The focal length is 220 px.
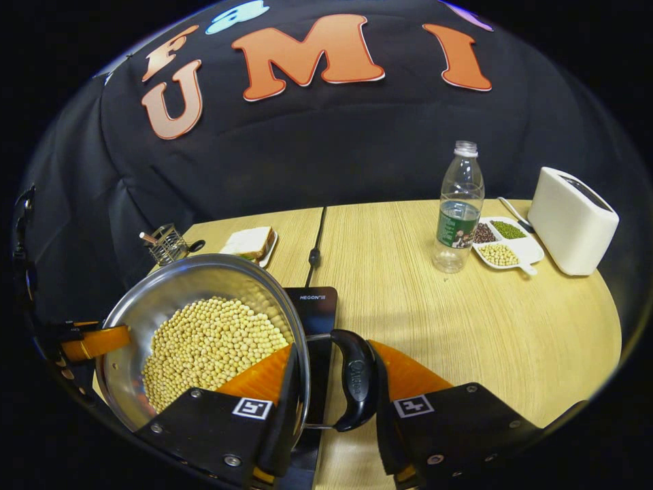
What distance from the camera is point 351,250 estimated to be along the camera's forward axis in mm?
393

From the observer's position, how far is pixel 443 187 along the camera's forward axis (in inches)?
9.75

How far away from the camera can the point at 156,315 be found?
0.665 ft

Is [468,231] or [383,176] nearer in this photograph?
[468,231]

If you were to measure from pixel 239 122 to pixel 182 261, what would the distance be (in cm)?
44.7

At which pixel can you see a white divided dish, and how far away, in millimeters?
(505, 245), 294 millimeters

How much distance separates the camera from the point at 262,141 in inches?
18.97

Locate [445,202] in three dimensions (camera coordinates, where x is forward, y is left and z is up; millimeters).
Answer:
(249, -156, 64)

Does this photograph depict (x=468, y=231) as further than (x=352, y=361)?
Yes

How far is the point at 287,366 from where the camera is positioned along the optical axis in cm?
10.5

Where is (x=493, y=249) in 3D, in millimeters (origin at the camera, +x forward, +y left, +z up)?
(294, -288, -6)

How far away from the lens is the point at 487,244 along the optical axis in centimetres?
30.7

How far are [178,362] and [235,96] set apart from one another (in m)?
0.618

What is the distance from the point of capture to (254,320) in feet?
0.673

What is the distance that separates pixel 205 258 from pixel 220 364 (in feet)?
0.423

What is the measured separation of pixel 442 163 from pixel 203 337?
634mm

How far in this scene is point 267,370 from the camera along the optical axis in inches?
3.92

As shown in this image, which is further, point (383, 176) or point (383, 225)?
point (383, 176)
